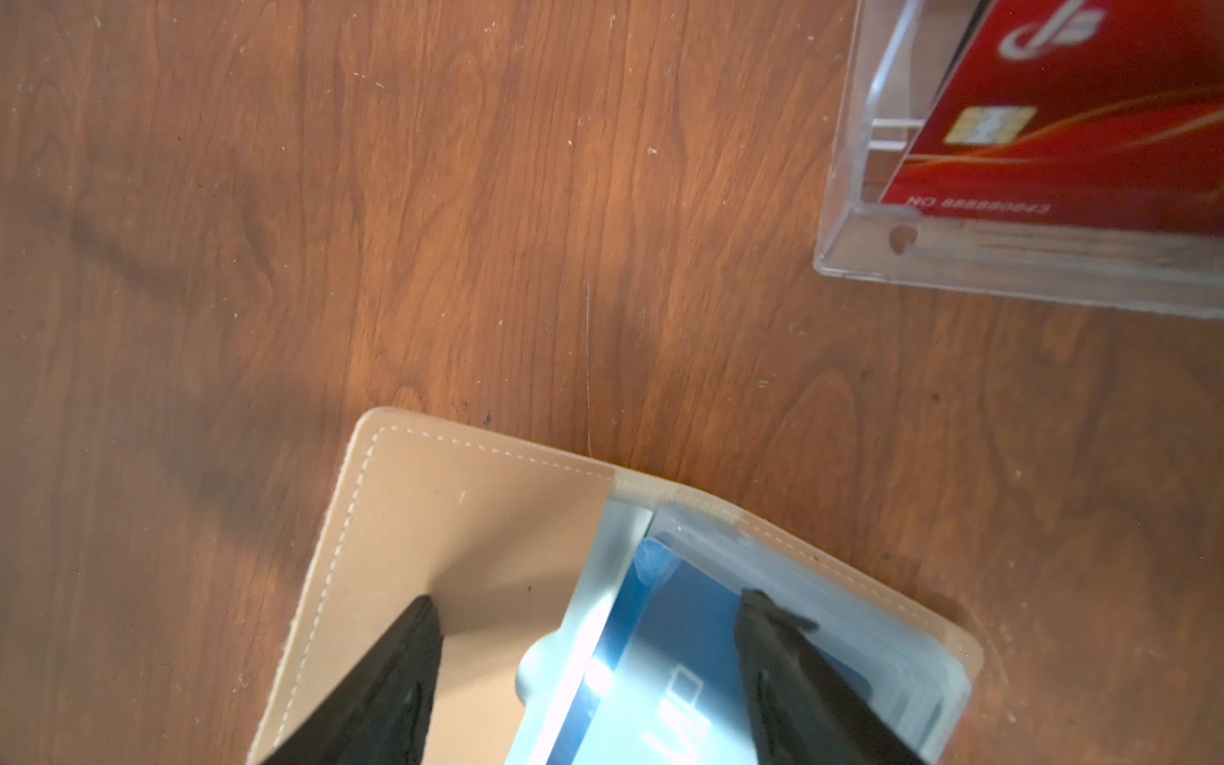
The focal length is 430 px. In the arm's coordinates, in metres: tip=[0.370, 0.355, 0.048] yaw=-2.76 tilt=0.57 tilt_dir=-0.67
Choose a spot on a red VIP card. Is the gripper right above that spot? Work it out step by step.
Red VIP card: at (1093, 119)
Where the gripper would land: (631, 557)
Error right in the image ≈ 0.088 m
Error up in the image ≈ 0.092 m
Image right, in the arm's axes = (cos(yaw), sin(yaw)) = (cos(-2.76), sin(-2.76)) = (-0.928, -0.372)
Image up, in the arm's axes = (-sin(yaw), cos(yaw)) = (0.372, -0.928)
Move = error right * image right + error up * image up = 0.088 * (-0.928, -0.372) + 0.092 * (0.372, -0.928) = (-0.047, -0.118) m
New position = tip + move = (0.370, 0.355) + (-0.047, -0.118) = (0.323, 0.237) m
Length of the move = sqrt((-0.047)^2 + (-0.118)^2) = 0.127 m
Lined up (within 0.02 m)? 0.127 >= 0.02, so no
